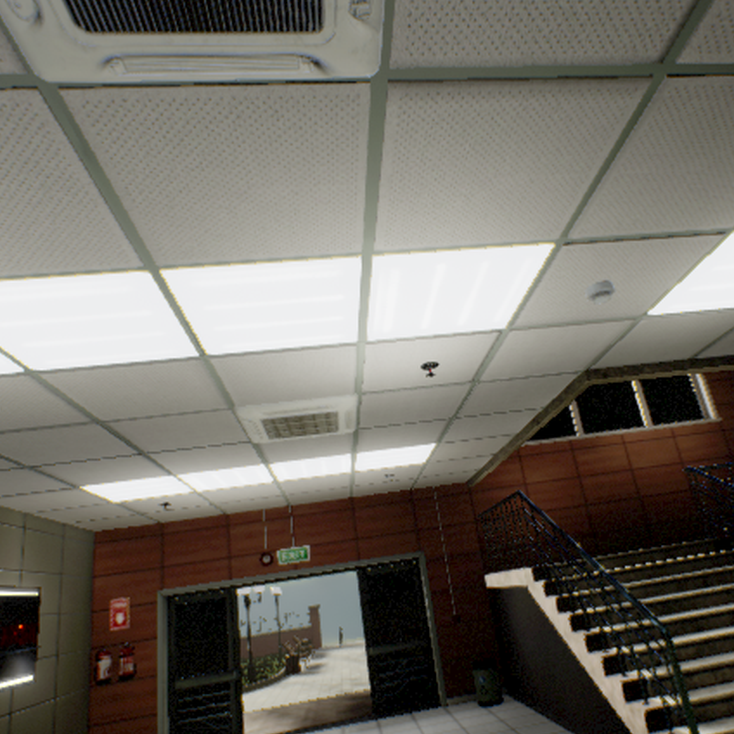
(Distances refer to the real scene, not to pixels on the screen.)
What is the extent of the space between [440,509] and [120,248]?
300 inches

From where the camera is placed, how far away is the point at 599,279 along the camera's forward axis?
10.6ft

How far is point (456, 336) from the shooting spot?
376cm

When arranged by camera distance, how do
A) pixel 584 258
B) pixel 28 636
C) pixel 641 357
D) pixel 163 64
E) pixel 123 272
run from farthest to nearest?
pixel 28 636
pixel 641 357
pixel 584 258
pixel 123 272
pixel 163 64

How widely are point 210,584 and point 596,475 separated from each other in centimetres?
669

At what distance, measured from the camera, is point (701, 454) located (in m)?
9.68

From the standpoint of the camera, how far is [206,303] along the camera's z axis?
300cm

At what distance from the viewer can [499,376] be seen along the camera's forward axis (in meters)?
4.60

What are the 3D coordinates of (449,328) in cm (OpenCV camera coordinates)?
(55, -25, 362)

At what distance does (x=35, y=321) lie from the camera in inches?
117

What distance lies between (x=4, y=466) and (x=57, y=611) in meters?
3.37

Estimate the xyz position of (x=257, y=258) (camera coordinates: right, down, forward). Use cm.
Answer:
(-50, -50, 268)

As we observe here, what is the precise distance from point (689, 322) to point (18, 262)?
4206 mm

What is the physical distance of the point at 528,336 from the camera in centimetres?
391

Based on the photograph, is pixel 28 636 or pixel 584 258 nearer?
pixel 584 258

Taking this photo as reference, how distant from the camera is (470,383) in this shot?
470 centimetres

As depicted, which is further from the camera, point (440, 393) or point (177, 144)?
point (440, 393)

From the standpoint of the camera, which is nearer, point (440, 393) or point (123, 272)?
point (123, 272)

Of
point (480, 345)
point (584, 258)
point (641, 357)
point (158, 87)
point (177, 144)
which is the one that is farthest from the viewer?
point (641, 357)

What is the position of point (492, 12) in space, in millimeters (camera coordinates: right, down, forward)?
(378, -1043, 1670)

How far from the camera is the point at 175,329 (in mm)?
3221

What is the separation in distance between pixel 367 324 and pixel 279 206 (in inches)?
47.5

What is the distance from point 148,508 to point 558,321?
6.27 m
